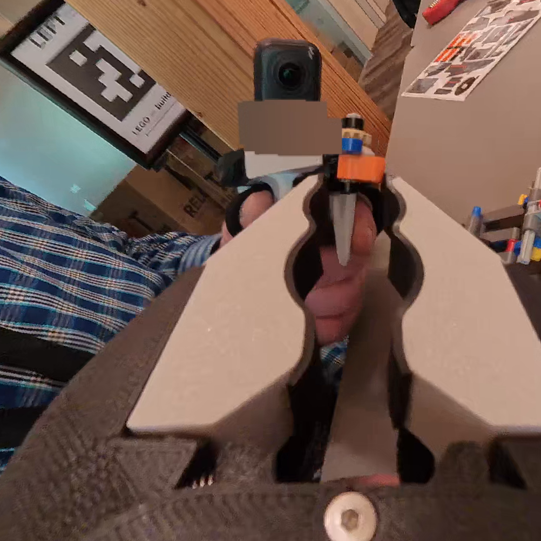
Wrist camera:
depth at the sticker sheet seen at (488, 38) (cm):
40
camera range to the grey axle seen at (344, 226) (cm):
20
point (131, 196) ↔ the orange block seen at (360, 167) distance (cm):
295
depth at point (53, 79) (cm):
85
